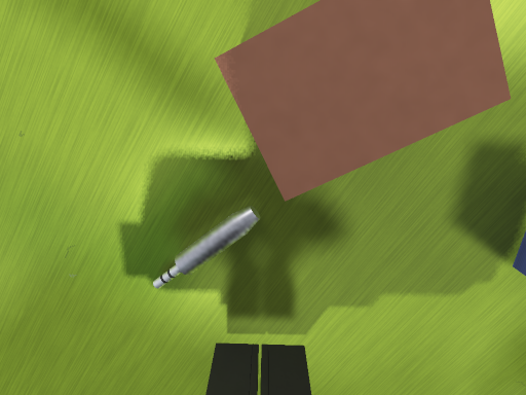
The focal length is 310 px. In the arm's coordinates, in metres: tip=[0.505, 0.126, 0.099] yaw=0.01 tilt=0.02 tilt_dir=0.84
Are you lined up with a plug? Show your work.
Plug: pixel (211, 244)
Spot straight below the gripper: (260, 329)
Offset right in the picture: about -0.018 m
Offset up in the picture: about 0.042 m
Picture right, in the arm's axes = (cos(yaw), sin(yaw)) = (cos(0.01), sin(0.01)) = (1.000, 0.010)
Picture up, in the arm's axes = (-sin(yaw), cos(yaw)) = (-0.010, 1.000)
Move = offset right * picture right + offset up * picture up = -0.018 * (1.000, 0.010) + 0.042 * (-0.010, 1.000) = (-0.018, 0.042) m
Goal = tip + move = (0.505, 0.126) + (-0.018, 0.042) = (0.487, 0.168) m
Length of the move = sqrt((-0.018)^2 + 0.042^2) = 0.046 m
Lined up (within 0.02 m)? 0.046 >= 0.02, so no
